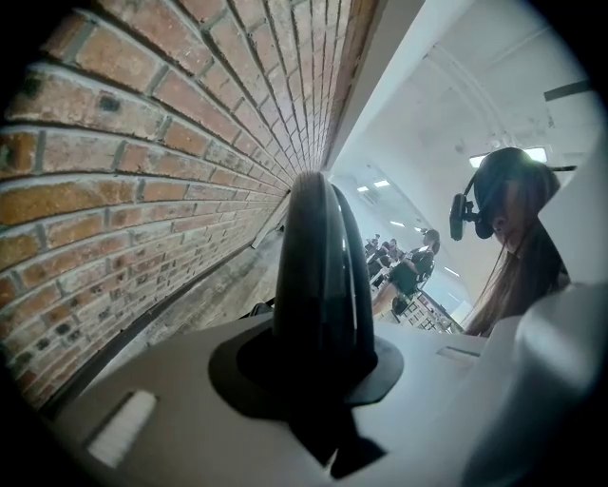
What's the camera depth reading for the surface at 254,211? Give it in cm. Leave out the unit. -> 88.8
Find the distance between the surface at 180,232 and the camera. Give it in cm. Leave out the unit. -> 36.1
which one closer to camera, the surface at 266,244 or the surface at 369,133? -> surface at 266,244
